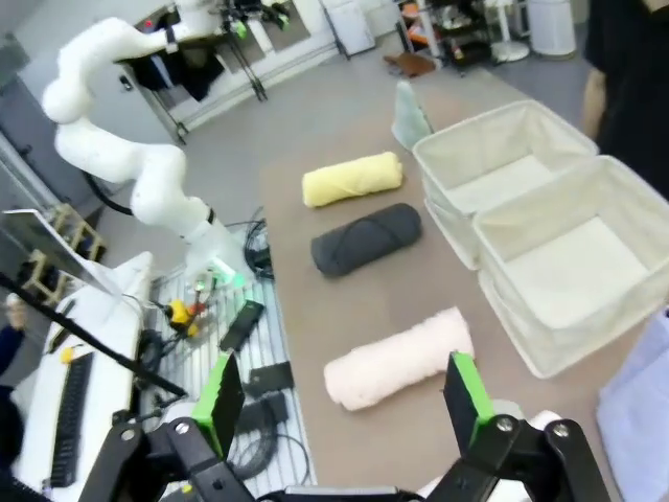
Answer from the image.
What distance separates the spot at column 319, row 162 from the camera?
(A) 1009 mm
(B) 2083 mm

(A) 1009 mm

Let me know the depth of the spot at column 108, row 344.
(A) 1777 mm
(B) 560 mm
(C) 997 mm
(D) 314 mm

(C) 997 mm

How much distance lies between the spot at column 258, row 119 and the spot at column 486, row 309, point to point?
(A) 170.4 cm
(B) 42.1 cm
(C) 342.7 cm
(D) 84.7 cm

(C) 342.7 cm

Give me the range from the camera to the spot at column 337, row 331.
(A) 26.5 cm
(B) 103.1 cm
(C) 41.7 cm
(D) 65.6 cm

(D) 65.6 cm

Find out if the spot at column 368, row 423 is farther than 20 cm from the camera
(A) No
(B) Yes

(B) Yes

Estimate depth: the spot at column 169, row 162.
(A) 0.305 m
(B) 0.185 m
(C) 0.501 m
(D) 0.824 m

(D) 0.824 m

